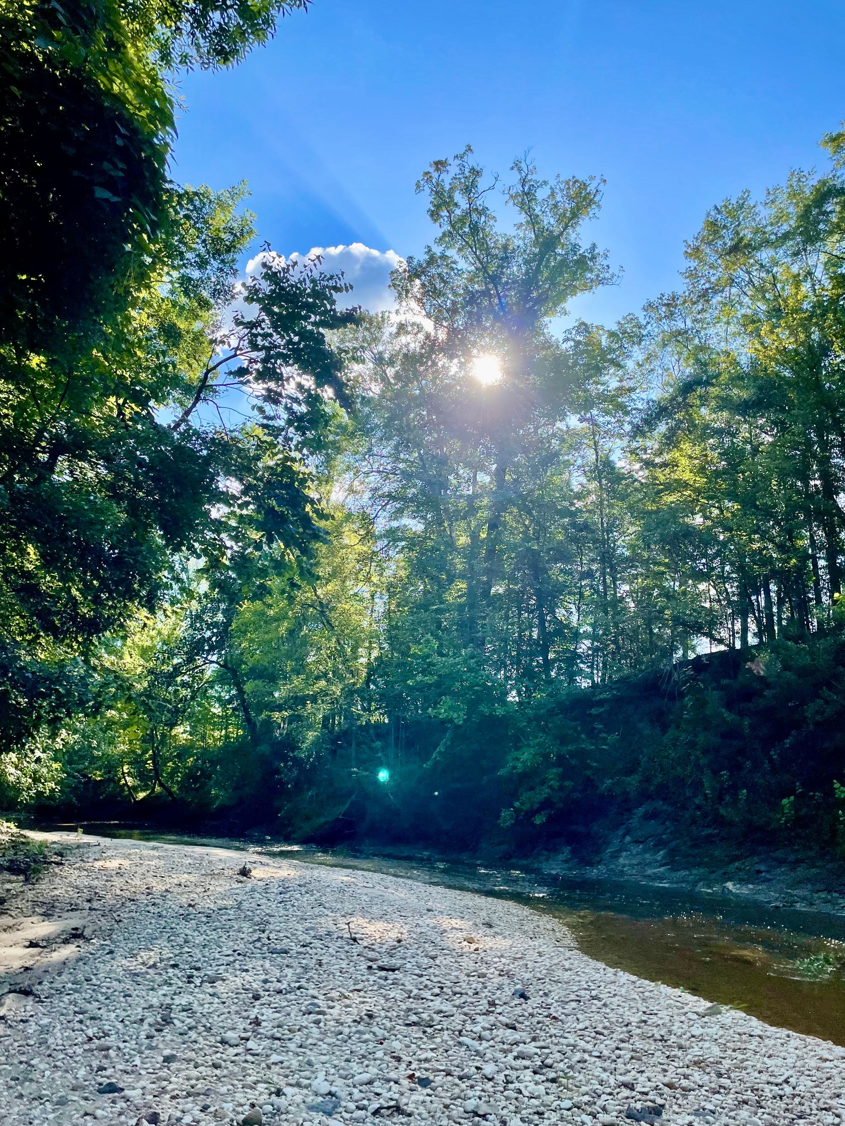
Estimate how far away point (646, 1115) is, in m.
3.639
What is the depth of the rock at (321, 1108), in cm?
354.1
